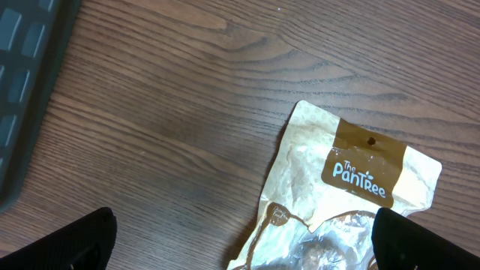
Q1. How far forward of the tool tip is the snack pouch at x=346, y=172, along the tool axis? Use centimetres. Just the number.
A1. 10.9

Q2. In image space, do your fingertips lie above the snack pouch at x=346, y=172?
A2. no

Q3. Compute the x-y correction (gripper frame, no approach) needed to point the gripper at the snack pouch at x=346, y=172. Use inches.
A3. right by 3.7 / down by 2.1

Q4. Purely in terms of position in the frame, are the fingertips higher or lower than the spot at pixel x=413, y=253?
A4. higher

